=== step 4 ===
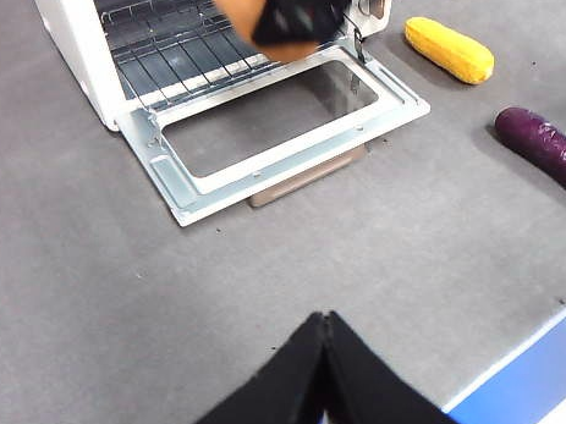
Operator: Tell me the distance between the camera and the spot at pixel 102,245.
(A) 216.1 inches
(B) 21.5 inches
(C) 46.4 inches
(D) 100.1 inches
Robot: B
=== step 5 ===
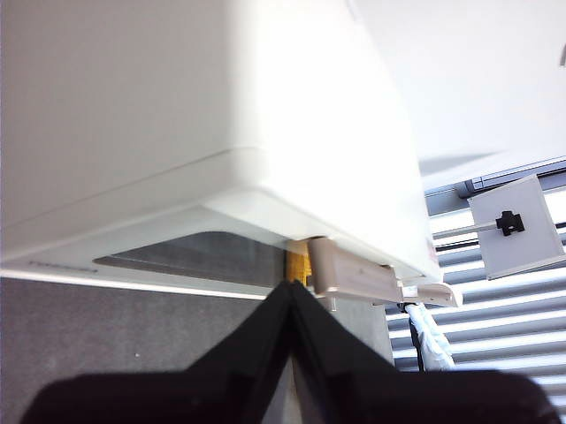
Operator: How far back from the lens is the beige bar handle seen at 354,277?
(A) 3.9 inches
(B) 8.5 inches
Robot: B
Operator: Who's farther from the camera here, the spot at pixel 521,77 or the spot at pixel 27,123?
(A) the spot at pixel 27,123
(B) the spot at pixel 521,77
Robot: B
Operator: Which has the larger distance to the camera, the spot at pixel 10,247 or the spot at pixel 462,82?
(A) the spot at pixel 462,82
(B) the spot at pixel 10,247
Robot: A
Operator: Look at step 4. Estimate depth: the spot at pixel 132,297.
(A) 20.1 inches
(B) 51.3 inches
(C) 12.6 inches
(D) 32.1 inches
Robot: A
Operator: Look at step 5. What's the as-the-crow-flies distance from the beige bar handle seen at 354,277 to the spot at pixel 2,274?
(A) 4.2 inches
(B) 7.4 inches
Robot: B
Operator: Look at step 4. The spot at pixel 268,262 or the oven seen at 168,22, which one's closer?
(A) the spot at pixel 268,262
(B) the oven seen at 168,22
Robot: A
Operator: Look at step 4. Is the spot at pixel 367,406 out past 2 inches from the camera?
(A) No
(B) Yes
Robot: B
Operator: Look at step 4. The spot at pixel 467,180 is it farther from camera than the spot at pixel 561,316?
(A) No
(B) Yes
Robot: B
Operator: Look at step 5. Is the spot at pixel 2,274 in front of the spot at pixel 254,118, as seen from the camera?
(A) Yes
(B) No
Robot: B
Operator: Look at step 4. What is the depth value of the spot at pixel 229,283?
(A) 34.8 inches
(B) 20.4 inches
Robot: B
